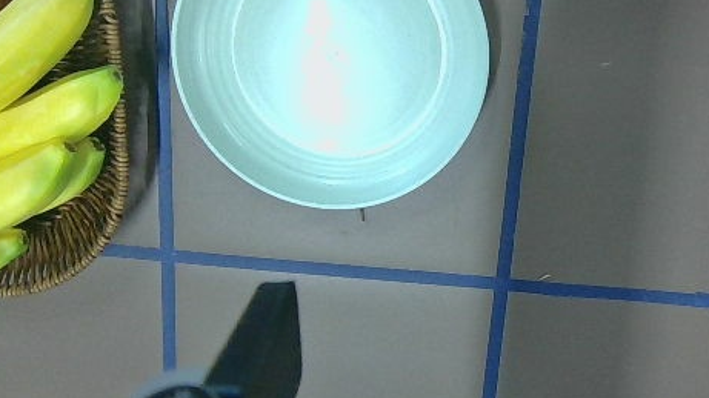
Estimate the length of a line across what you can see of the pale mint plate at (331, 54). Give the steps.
True size ~ 19.4 cm
Edges: (173, 50), (488, 50)
Size in pixels = 488 - 173 = 315 px
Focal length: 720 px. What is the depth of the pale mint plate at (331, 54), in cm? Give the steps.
Depth = focal length * true size / size in pixels = 720 * 19.4 / 315 = 44.3 cm
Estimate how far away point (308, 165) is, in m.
0.474
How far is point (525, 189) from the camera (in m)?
0.489
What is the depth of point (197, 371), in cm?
53.3
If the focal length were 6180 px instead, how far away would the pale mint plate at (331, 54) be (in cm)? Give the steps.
Depth = focal length * true size / size in pixels = 6180 * 19.4 / 315 = 380.6 cm
